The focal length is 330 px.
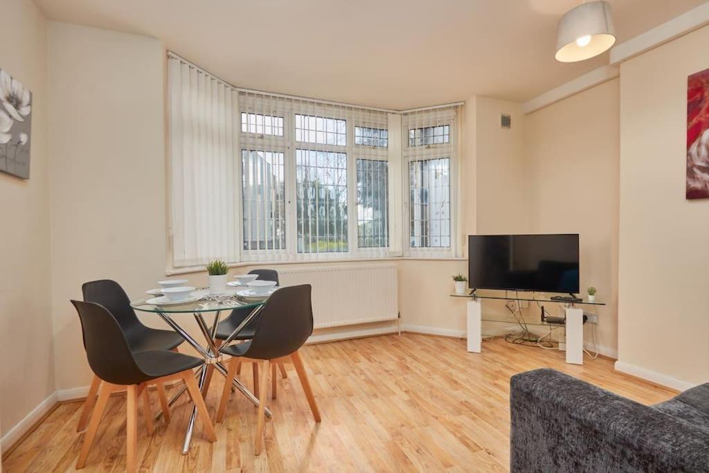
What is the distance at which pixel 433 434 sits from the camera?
2.07 meters

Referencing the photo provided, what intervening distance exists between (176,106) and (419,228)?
9.70 ft

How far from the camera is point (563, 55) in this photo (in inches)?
87.9

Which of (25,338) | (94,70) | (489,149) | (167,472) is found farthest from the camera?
(489,149)

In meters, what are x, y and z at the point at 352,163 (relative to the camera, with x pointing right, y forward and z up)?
(-0.02, 4.15, 0.92)

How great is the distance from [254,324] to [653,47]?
3.93m

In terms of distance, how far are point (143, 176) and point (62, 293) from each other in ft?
3.45

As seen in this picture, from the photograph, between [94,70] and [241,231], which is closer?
[94,70]

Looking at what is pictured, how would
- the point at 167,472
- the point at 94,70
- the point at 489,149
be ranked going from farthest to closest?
the point at 489,149 > the point at 94,70 > the point at 167,472

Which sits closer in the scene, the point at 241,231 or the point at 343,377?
the point at 343,377

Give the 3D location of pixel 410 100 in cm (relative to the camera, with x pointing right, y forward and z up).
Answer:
(68, 400, 164)

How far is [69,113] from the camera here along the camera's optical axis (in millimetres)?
2518

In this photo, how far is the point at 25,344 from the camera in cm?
216

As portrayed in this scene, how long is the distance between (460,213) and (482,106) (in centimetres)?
130

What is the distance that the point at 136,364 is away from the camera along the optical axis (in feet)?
5.45

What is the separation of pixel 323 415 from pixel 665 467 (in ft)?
6.41

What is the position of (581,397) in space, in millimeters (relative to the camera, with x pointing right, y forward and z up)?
(667, 975, -471)

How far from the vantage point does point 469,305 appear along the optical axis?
3.63 meters

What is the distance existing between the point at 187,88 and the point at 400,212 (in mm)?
2663

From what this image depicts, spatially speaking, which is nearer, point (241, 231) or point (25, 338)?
point (25, 338)

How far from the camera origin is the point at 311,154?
3.97m

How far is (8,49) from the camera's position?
2014mm

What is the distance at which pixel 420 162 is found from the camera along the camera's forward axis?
14.1ft
